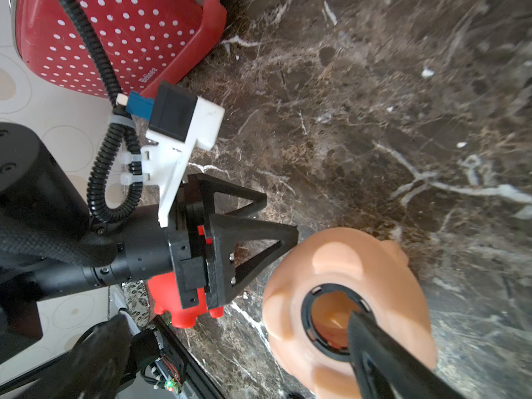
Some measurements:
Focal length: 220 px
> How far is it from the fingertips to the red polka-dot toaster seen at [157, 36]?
31.2 cm away.
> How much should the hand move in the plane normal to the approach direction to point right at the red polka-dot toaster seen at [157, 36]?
The gripper should go 10.1 cm to the left and 13.1 cm up.
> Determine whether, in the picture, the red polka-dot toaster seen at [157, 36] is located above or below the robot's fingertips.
In the picture, the red polka-dot toaster seen at [157, 36] is above the robot's fingertips.
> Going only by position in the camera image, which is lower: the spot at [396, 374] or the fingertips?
The spot at [396, 374] is lower in the camera image.
